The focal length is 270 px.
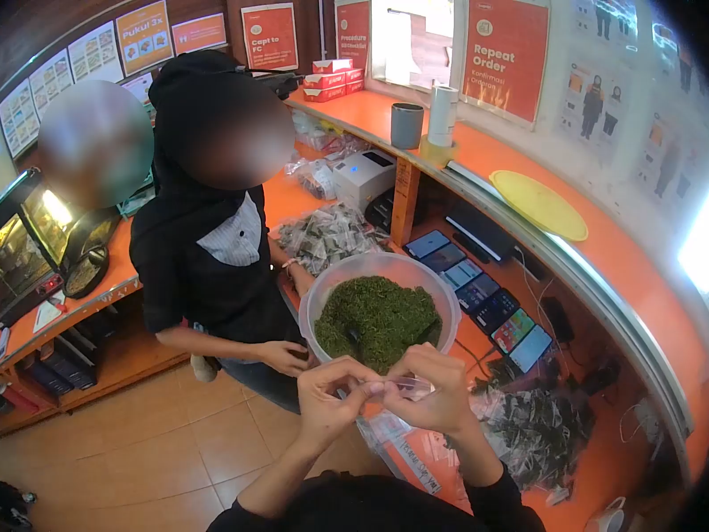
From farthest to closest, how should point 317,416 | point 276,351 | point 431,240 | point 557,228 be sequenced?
1. point 431,240
2. point 276,351
3. point 557,228
4. point 317,416

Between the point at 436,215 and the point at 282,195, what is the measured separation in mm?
910

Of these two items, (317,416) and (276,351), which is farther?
(276,351)

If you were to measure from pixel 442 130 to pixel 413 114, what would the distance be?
0.328ft

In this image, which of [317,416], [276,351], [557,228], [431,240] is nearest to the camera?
[317,416]

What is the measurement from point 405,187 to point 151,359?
1698mm

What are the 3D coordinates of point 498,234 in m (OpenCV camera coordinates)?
(0.498, -0.112, 0.846)

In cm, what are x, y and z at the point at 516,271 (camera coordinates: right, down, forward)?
(53.8, 1.3, 78.6)

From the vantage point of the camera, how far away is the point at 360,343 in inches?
18.69

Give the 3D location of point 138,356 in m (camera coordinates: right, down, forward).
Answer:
(-1.346, 0.566, 1.240)

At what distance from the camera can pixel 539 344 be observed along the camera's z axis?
23.65 inches

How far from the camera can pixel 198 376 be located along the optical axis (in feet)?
2.316

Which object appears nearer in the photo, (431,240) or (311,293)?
(311,293)

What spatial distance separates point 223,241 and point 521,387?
2.403 feet

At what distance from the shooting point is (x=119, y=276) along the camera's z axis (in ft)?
2.908

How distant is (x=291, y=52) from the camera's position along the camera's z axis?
1239 millimetres

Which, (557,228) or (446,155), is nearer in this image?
(557,228)

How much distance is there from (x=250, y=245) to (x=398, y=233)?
0.460 meters

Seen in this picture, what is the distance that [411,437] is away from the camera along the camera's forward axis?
1.586ft

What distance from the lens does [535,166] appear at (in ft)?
4.423

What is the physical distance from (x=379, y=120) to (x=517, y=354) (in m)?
1.191

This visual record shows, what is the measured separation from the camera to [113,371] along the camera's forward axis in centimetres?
119.1

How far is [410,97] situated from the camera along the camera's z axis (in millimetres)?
1097
